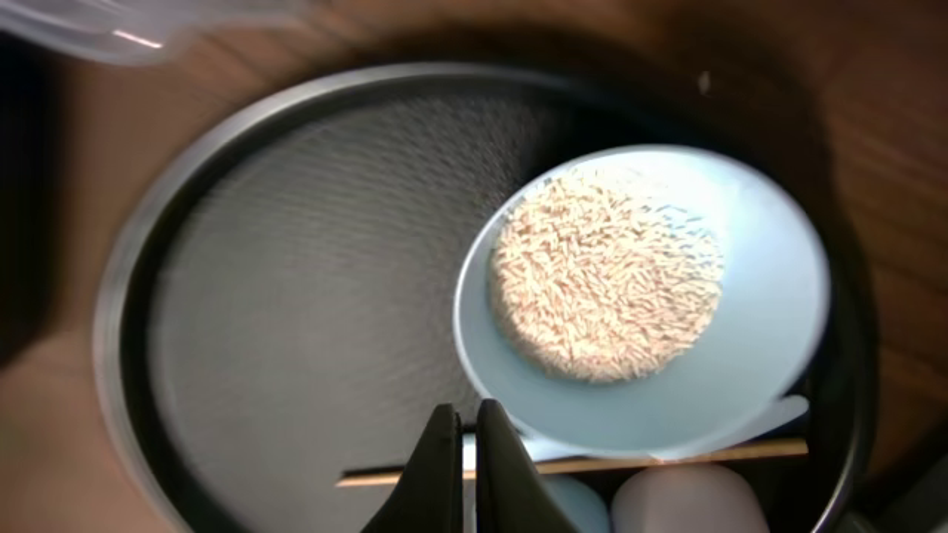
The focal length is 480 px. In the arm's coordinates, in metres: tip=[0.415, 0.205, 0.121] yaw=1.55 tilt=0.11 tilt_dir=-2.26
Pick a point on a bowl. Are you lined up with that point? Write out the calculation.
Bowl: at (676, 409)
Going straight down, the gripper lands at: (494, 257)
Gap right in the image ≈ 0.077 m
Gap up in the image ≈ -0.060 m
Image right, in the arm's axes = (cos(yaw), sin(yaw)) = (cos(1.55), sin(1.55)) = (0.021, 1.000)
Image up, in the arm's axes = (-sin(yaw), cos(yaw)) = (-1.000, 0.021)
Move = gap right * image right + gap up * image up = 0.077 * (0.021, 1.000) + (-0.060) * (-1.000, 0.021) = (0.062, 0.076) m
Target = tip + move = (0.415, 0.205) + (0.062, 0.076) = (0.477, 0.281) m
Length of the move = sqrt(0.062^2 + 0.076^2) = 0.098 m
Lined up (within 0.02 m)? 0.098 >= 0.02, so no
